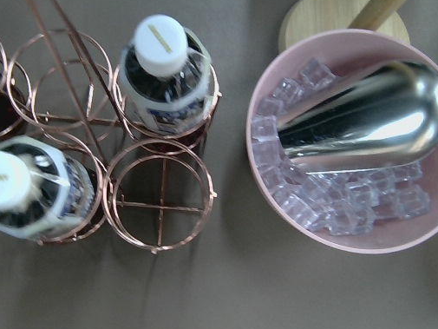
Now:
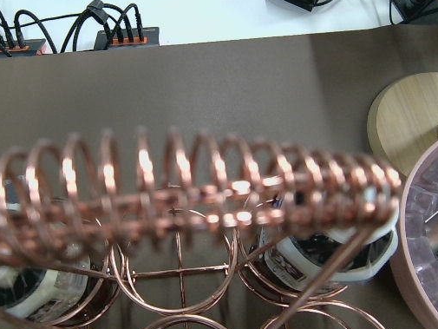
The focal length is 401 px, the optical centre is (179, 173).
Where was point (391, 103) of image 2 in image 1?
[307, 8]
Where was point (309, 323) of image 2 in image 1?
[182, 177]
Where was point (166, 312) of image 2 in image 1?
[46, 130]
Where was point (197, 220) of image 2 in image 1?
moved
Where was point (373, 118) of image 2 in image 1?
[287, 19]
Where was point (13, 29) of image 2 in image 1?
out of view
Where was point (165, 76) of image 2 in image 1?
out of view
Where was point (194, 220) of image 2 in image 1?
moved
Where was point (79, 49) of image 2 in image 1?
out of view
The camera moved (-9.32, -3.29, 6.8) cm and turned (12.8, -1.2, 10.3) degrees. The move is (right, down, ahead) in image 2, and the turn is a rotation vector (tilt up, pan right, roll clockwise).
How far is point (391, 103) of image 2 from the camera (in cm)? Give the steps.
Same point in image 1: (307, 8)
Lens distortion: small
Corrected for the turn = (307, 8) rotated by (-12.8, 1.2, -10.3) degrees = (285, 85)
Disparity in x = 285 − 391 = -106 px
Pixels from centre = 285 − 179 = 106 px
Depth = (focal length × move right − pixels from centre × move ahead) / disparity = (401 × (-9.32) − 106 × 6.8) / (-106) = (-3737.32 − 720.8) / (-106) = -4458.12 / (-106) = 42.1 cm
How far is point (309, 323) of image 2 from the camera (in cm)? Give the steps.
Same point in image 1: (182, 177)
Lens distortion: small
Corrected for the turn = (182, 177) rotated by (-12.8, 1.2, -10.3) degrees = (199, 266)
Disparity in x = 199 − 309 = -110 px
Pixels from centre = 199 − 179 = 20 px
Depth = (focal length × move right − pixels from centre × move ahead) / disparity = (401 × (-9.32) − 20 × 6.8) / (-110) = (-3737.32 − 136) / (-110) = -3873.32 / (-110) = 35.2 cm
